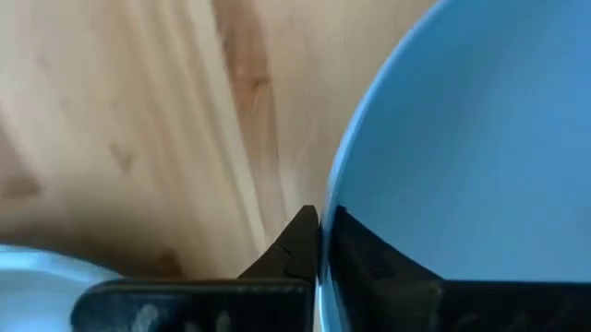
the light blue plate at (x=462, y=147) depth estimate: 12.0 cm
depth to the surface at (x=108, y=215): 13.3 cm
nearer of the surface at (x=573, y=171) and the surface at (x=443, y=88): the surface at (x=443, y=88)
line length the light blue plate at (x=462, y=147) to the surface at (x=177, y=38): 11.7 cm
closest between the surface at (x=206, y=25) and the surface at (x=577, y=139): the surface at (x=206, y=25)
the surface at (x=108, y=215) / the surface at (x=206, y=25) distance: 9.3 cm
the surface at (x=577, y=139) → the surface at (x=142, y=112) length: 18.3 cm
